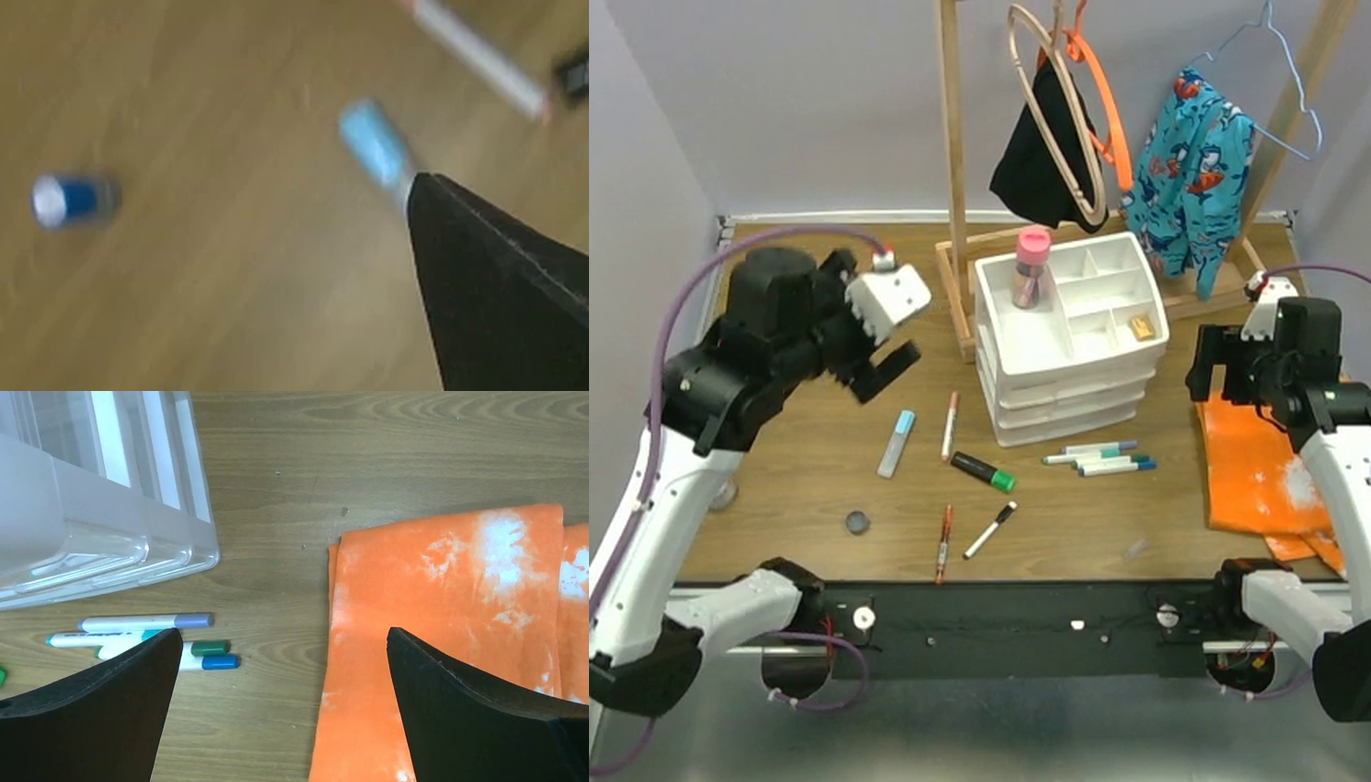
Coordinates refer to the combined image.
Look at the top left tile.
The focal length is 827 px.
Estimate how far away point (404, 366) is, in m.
0.446
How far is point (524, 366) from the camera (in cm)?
9.5
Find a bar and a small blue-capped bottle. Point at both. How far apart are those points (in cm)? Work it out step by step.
Bar: pixel (377, 146), depth ≈ 44.8 cm
Small blue-capped bottle: pixel (72, 198), depth ≈ 48.4 cm
Gap across the image ≈ 17.5 cm
Depth gap = 48.4 − 44.8 = 3.6 cm
Distance = √(gap across the image² + depth gap²) = √(17.5² + 3.6²) = 17.9 cm
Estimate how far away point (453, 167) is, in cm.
44.7
